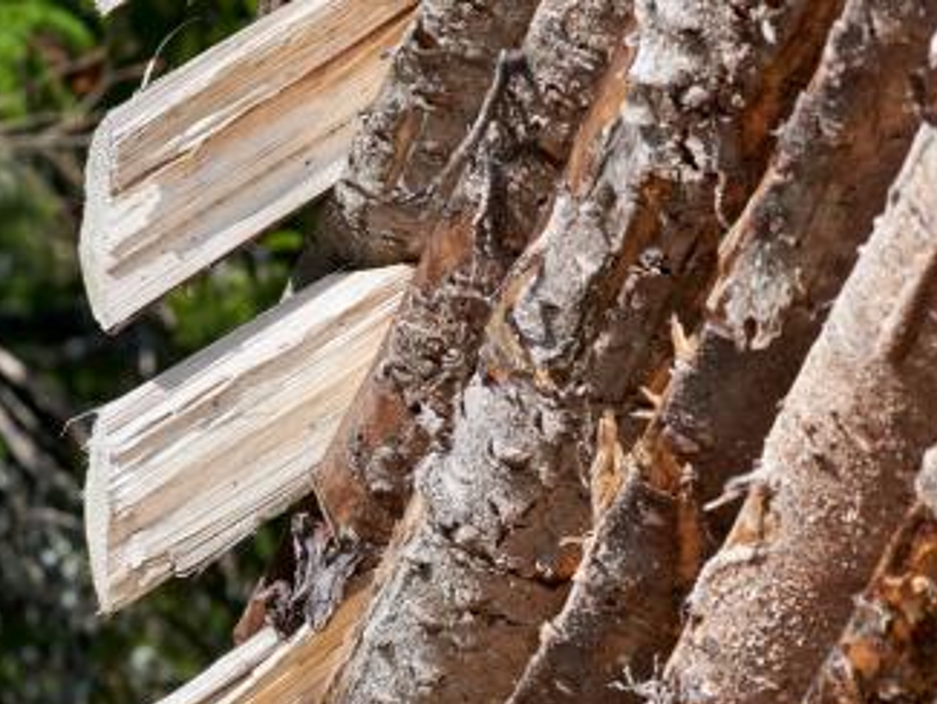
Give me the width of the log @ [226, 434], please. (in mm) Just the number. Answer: 84
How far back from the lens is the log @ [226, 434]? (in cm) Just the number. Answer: 182.0
